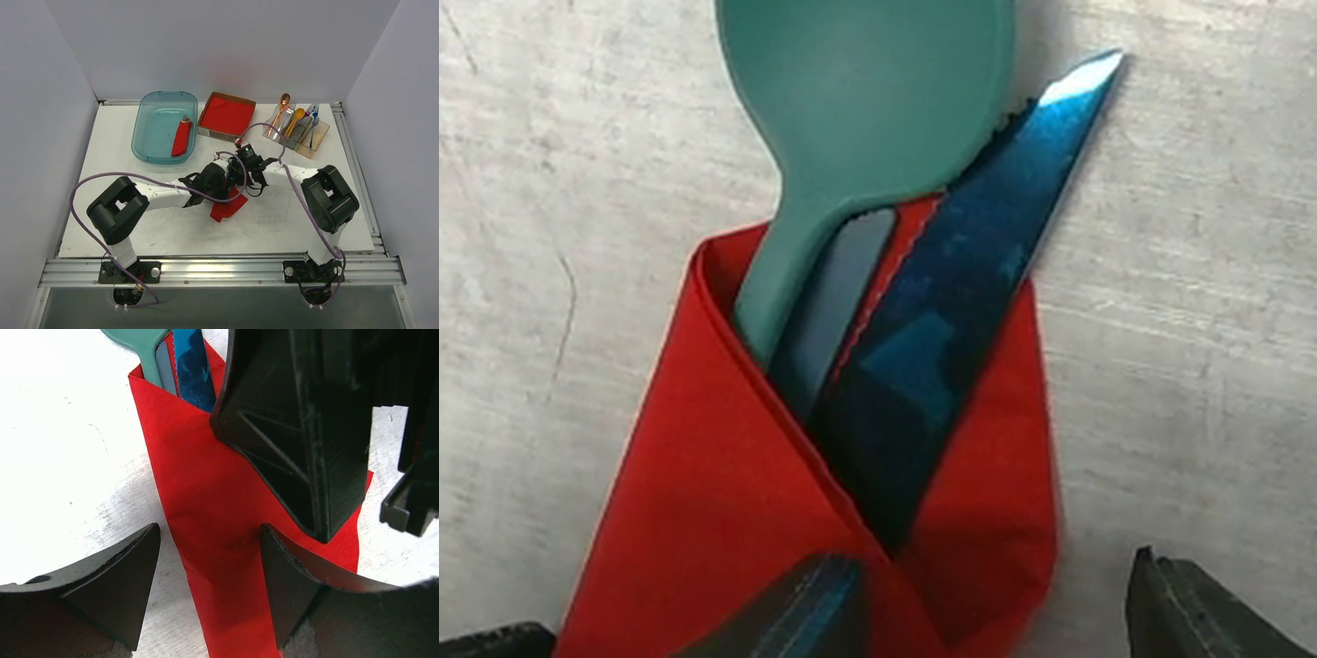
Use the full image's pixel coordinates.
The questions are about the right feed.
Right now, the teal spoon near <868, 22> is 72 mm from the gripper tips.
